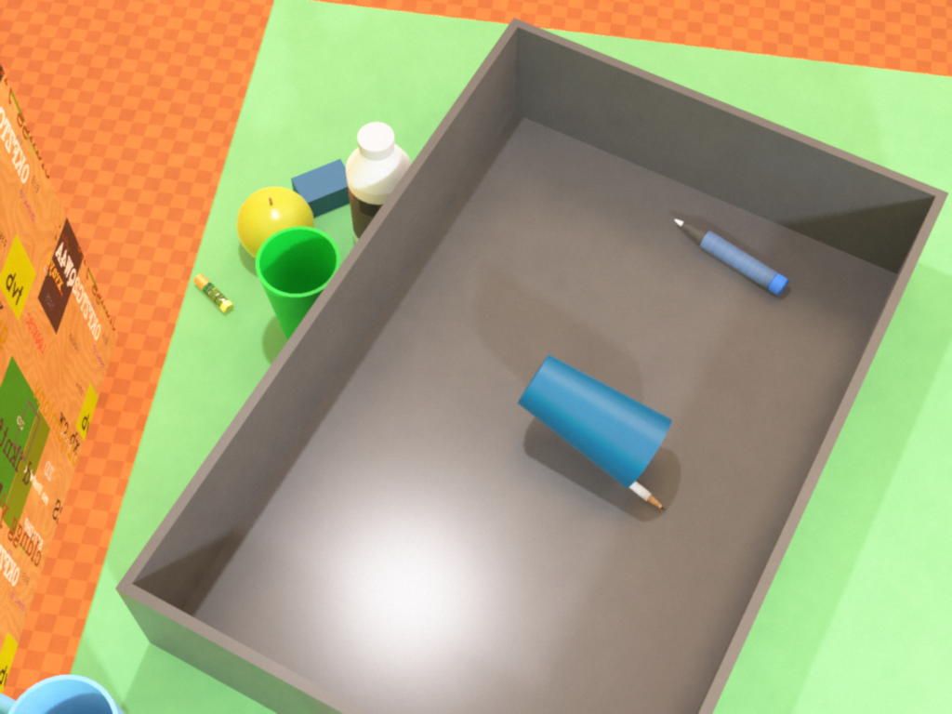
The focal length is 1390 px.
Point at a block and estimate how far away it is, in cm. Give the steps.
Pixel: (323, 188)
Opposite edges: (315, 169), (331, 210)
Span in the image = √((331 − 315)² + (210 − 169)²) = 44 px
Real span ≈ 3.9 cm
Depth = focal length × real span / span in the image = 1390 × 3.9 / 44 = 123.2 cm
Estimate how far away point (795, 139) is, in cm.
116.2
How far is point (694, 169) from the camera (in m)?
1.258
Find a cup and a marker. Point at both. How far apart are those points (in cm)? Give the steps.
Cup: at (296, 271), depth ≈ 118.1 cm
Marker: at (737, 258), depth ≈ 122.4 cm
Difference across the image ≈ 38.3 cm
Depth difference = 122.4 − 118.1 = 4.3 cm
Total distance = √(difference across the image² + depth difference²) = √(38.3² + 4.3²) = 38.5 cm
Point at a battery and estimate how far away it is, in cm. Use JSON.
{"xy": [213, 293], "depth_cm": 121.3}
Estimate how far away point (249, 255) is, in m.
1.245
